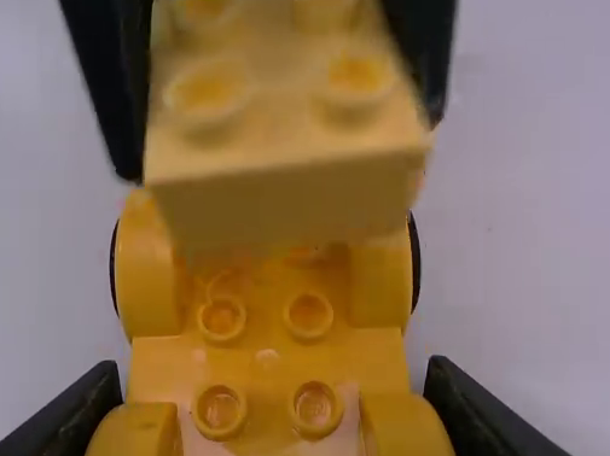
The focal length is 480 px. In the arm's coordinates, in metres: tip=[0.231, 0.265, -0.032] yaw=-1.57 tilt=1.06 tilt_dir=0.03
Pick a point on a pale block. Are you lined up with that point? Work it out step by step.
Pale block: pixel (277, 150)
Spot straight below the gripper: (275, 387)
Error right in the image ≈ 0.004 m
Error up in the image ≈ 0.012 m
Image right, in the arm's axes = (cos(yaw), sin(yaw)) = (cos(-1.57), sin(-1.57)) = (0.001, -1.000)
Image up, in the arm's axes = (-sin(yaw), cos(yaw)) = (1.000, 0.001)
Move = error right × image right + error up × image up = 0.004 × (0.001, -1.000) + 0.012 × (1.000, 0.001) = (0.012, -0.004) m
Goal = tip + move = (0.231, 0.265) + (0.012, -0.004) = (0.243, 0.261) m
Distance to move = √(0.012² + (-0.004)²) = 0.013 m
Lined up (within 0.02 m)? 0.013 < 0.02, so yes
